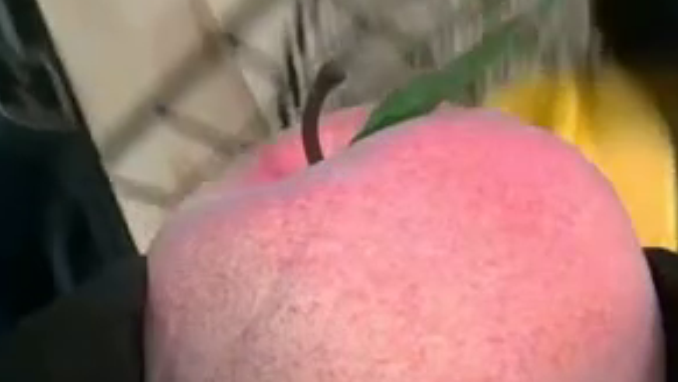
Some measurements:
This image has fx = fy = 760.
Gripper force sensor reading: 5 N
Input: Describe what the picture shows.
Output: A close-up of a pink, peach-like fruit with a brown stem and a green leaf, with a yellow object and a blurry background behind it.
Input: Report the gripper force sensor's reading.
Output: 5 N
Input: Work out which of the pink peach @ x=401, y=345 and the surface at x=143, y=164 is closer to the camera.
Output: Looks like the pink peach @ x=401, y=345.
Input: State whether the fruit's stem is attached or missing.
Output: Attached
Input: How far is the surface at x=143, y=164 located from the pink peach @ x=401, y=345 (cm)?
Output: Close to 31.6 centimeters.
